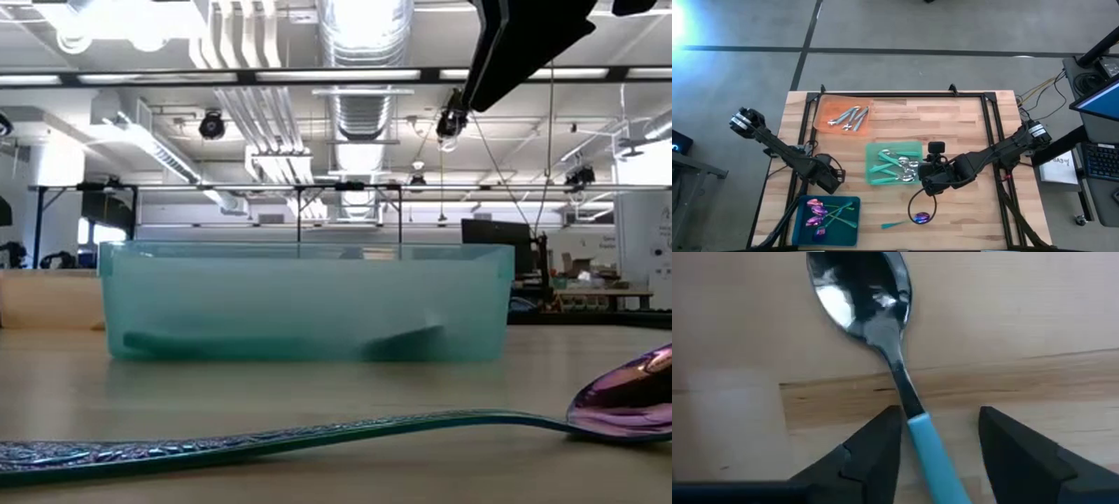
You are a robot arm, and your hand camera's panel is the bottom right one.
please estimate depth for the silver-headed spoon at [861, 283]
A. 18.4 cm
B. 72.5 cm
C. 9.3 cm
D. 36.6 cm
C
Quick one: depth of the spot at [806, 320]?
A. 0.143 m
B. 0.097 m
B
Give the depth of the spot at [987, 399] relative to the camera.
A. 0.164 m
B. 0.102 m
B
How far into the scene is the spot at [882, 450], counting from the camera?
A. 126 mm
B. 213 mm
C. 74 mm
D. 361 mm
C
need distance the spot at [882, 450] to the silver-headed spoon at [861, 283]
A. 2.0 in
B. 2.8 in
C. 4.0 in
A
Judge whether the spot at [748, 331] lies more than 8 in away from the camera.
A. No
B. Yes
A
